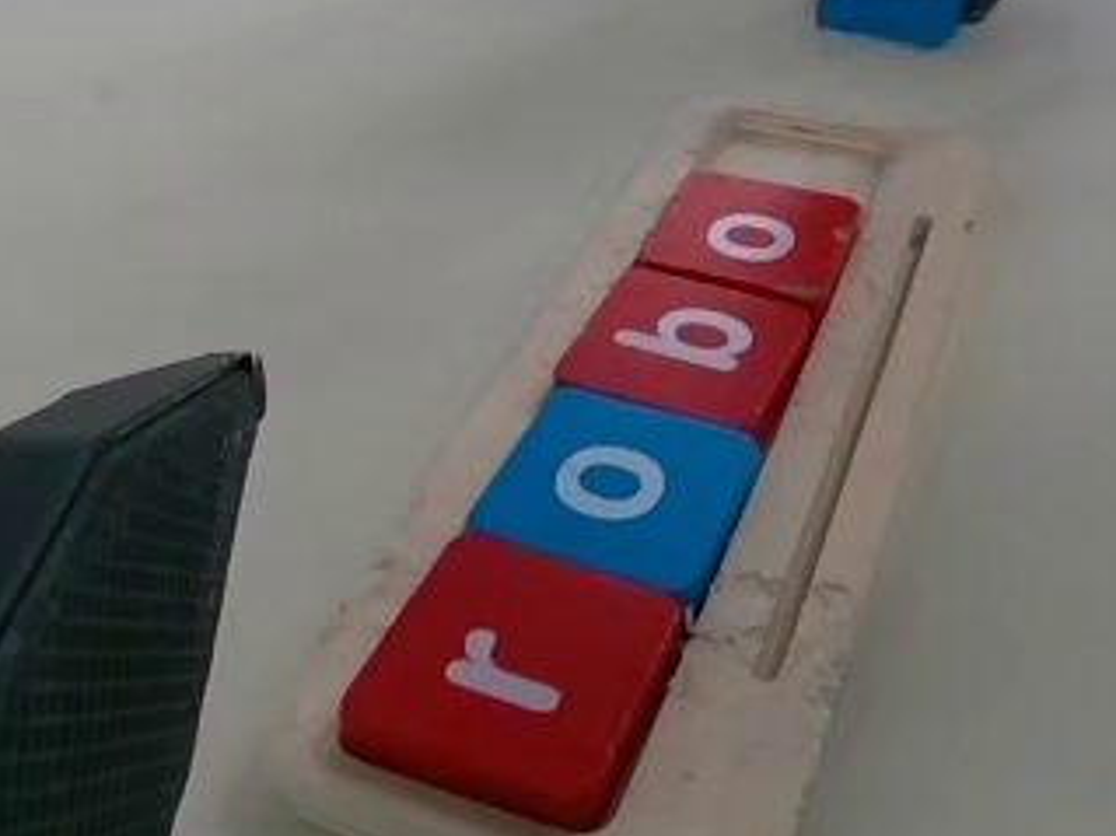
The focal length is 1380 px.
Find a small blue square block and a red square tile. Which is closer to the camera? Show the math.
Small blue square block: at (620, 491), depth ≈ 19.1 cm
Red square tile: at (512, 683), depth ≈ 16.6 cm
Comparison: 16.6 < 19.1
Answer: red square tile
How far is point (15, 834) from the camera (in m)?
0.06
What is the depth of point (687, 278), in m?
0.24
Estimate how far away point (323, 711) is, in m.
0.17
